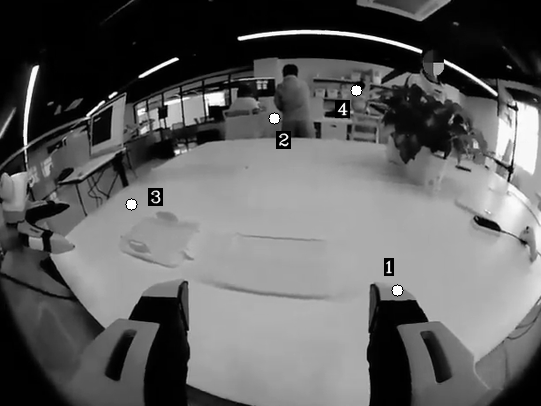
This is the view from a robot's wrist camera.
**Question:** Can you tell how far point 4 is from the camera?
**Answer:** About 422.4 cm

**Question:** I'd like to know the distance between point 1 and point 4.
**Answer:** About 580.0 cm

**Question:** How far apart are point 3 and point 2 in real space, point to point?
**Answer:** About 131.8 cm

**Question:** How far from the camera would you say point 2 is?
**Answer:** About 146.7 cm

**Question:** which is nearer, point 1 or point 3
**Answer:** Point 1

